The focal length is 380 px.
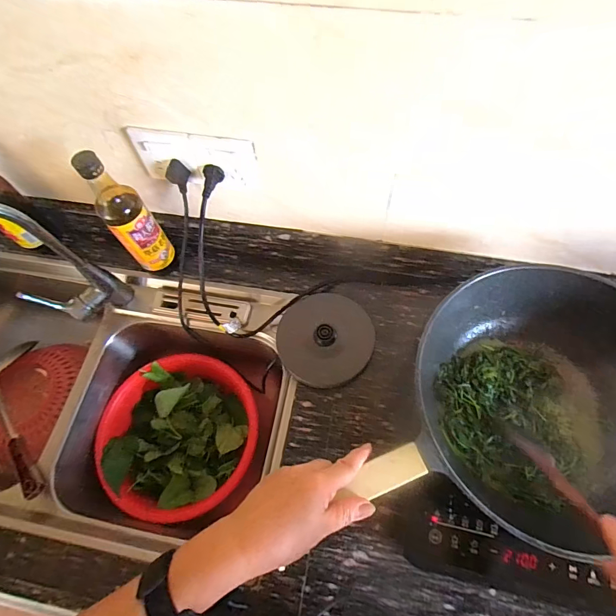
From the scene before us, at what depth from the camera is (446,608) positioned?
478mm

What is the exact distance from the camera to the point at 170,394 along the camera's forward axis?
2.420 ft

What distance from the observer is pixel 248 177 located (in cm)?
56.2

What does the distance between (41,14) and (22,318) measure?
2.441ft

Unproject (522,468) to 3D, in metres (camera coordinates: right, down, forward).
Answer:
(0.266, 0.199, 0.471)

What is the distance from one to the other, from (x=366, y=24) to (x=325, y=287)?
15.53 inches

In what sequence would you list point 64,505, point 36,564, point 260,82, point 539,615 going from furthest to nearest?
point 64,505 > point 36,564 > point 539,615 > point 260,82

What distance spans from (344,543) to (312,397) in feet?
0.658

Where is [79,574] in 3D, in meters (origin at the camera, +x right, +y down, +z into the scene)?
(-0.304, 0.354, 0.518)

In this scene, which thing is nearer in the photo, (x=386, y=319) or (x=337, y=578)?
(x=337, y=578)

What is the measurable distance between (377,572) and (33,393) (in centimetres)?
71.2

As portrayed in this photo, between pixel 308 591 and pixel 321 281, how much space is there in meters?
0.454

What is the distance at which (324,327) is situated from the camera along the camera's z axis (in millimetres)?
613

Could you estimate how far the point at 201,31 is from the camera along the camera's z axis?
38.8 centimetres

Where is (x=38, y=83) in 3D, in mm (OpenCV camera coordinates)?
(-348, -290, 504)

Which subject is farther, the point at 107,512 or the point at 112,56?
the point at 107,512

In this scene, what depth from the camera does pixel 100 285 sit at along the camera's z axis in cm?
66.4

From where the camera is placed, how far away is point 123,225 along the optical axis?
0.579m

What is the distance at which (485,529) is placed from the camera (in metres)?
0.472

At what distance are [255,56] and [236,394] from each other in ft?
1.886

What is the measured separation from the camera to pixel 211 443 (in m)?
0.742

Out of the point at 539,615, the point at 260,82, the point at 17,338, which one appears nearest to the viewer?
the point at 260,82

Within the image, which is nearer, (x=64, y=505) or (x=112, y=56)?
(x=112, y=56)
